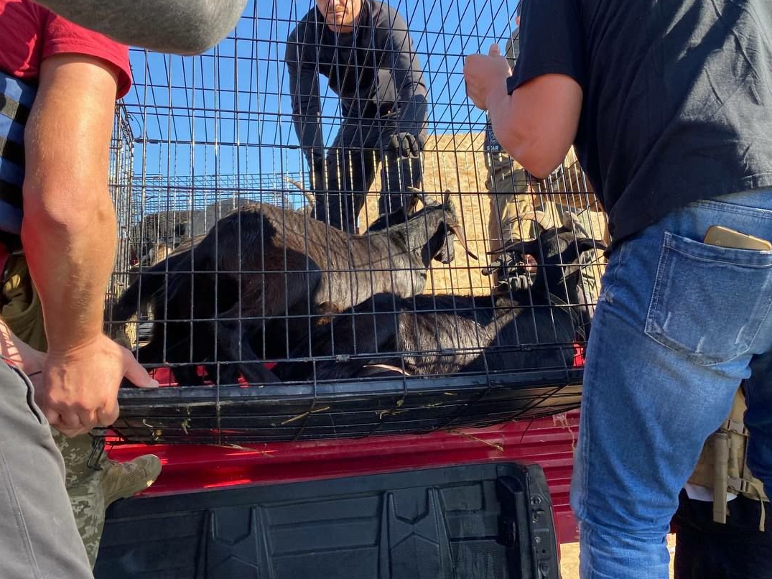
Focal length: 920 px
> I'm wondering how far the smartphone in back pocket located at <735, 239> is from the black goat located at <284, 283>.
1.45 m
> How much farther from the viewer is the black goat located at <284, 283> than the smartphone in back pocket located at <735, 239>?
1.21 m
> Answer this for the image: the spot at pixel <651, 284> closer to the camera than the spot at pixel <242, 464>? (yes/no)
yes
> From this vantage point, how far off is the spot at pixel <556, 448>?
2.05 m
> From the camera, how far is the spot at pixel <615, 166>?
1.31 m
